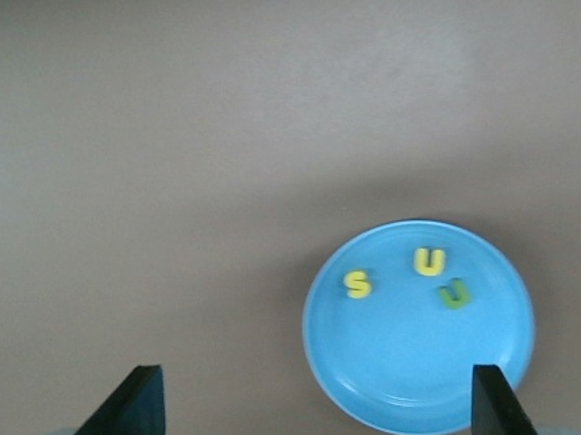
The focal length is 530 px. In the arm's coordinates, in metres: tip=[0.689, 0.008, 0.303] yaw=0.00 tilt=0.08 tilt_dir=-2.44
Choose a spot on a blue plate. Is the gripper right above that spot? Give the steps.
Blue plate: at (416, 357)
Going straight down, the gripper lands at: (362, 200)
Error right in the picture: about 0.047 m
Error up in the picture: about -0.143 m
Picture right, in the arm's axes = (cos(yaw), sin(yaw)) = (cos(0.00), sin(0.00)) = (1.000, 0.000)
Picture up, in the arm's axes = (-sin(yaw), cos(yaw)) = (0.000, 1.000)
Move = error right * picture right + error up * picture up = 0.047 * (1.000, 0.000) + (-0.143) * (0.000, 1.000) = (0.047, -0.143) m
New position = tip + move = (0.689, 0.008) + (0.047, -0.143) = (0.736, -0.135) m
Length of the move = sqrt(0.047^2 + (-0.143)^2) = 0.151 m
Lined up (within 0.02 m)? 0.151 >= 0.02, so no
